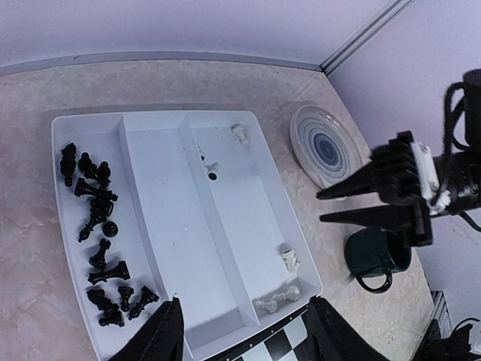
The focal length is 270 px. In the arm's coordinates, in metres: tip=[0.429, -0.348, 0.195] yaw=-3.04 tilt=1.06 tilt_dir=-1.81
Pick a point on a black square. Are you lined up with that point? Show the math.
Black square: pixel (278, 345)
Where the gripper would land if lowered vertically: (150, 311)
Offset right in the image ≈ 0.145 m
Offset up in the image ≈ -0.039 m
Image right, in the arm's axes = (cos(yaw), sin(yaw)) = (cos(-3.04), sin(-3.04)) = (-0.995, -0.101)
Image up, in the arm's axes = (-sin(yaw), cos(yaw)) = (0.101, -0.995)
Move = offset right * image right + offset up * image up = 0.145 * (-0.995, -0.101) + (-0.039) * (0.101, -0.995) = (-0.148, 0.024) m
Target = tip + move = (0.429, -0.348) + (-0.148, 0.024) = (0.281, -0.324) m
Distance to move = sqrt((-0.148)^2 + 0.024^2) = 0.150 m
Lined up (within 0.02 m)? 0.150 >= 0.02, so no
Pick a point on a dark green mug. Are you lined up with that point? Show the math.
Dark green mug: pixel (376, 252)
Where the gripper would land if lowered vertically: (150, 311)
Offset right in the image ≈ 0.306 m
Offset up in the image ≈ 0.074 m
Image right, in the arm's axes = (cos(yaw), sin(yaw)) = (cos(-3.04), sin(-3.04)) = (-0.995, -0.101)
Image up, in the arm's axes = (-sin(yaw), cos(yaw)) = (0.101, -0.995)
Move = offset right * image right + offset up * image up = 0.306 * (-0.995, -0.101) + 0.074 * (0.101, -0.995) = (-0.297, -0.105) m
Target = tip + move = (0.429, -0.348) + (-0.297, -0.105) = (0.132, -0.453) m
Distance to move = sqrt((-0.297)^2 + (-0.105)^2) = 0.315 m
Lined up (within 0.02 m)? 0.315 >= 0.02, so no
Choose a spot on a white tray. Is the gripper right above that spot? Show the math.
White tray: pixel (201, 240)
Where the gripper would land if lowered vertically: (150, 311)
Offset right in the image ≈ 0.052 m
Offset up in the image ≈ 0.083 m
Image right, in the arm's axes = (cos(yaw), sin(yaw)) = (cos(-3.04), sin(-3.04)) = (-0.995, -0.101)
Image up, in the arm's axes = (-sin(yaw), cos(yaw)) = (0.101, -0.995)
Move = offset right * image right + offset up * image up = 0.052 * (-0.995, -0.101) + 0.083 * (0.101, -0.995) = (-0.043, -0.088) m
Target = tip + move = (0.429, -0.348) + (-0.043, -0.088) = (0.386, -0.436) m
Distance to move = sqrt((-0.043)^2 + (-0.088)^2) = 0.098 m
Lined up (within 0.02 m)? 0.098 >= 0.02, so no
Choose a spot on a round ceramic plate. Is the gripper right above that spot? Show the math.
Round ceramic plate: pixel (326, 150)
Where the gripper would land if lowered vertically: (150, 311)
Offset right in the image ≈ 0.283 m
Offset up in the image ≈ 0.278 m
Image right, in the arm's axes = (cos(yaw), sin(yaw)) = (cos(-3.04), sin(-3.04)) = (-0.995, -0.101)
Image up, in the arm's axes = (-sin(yaw), cos(yaw)) = (0.101, -0.995)
Move = offset right * image right + offset up * image up = 0.283 * (-0.995, -0.101) + 0.278 * (0.101, -0.995) = (-0.254, -0.305) m
Target = tip + move = (0.429, -0.348) + (-0.254, -0.305) = (0.175, -0.653) m
Distance to move = sqrt((-0.254)^2 + (-0.305)^2) = 0.397 m
Lined up (within 0.02 m)? 0.397 >= 0.02, so no
